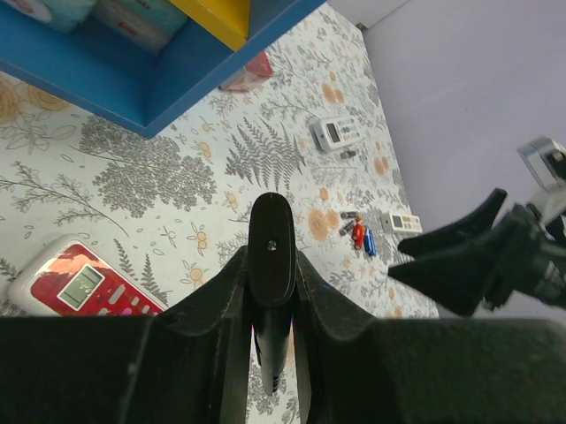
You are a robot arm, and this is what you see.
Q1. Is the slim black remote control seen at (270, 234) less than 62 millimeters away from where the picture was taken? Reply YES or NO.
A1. NO.

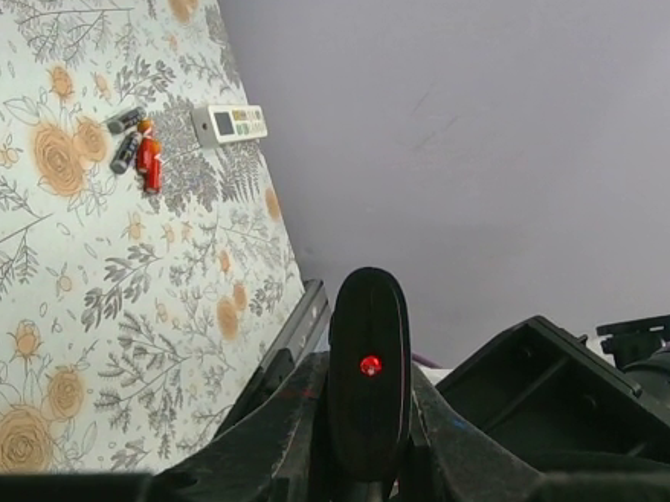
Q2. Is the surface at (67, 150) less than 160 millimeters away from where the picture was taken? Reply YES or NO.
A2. NO.

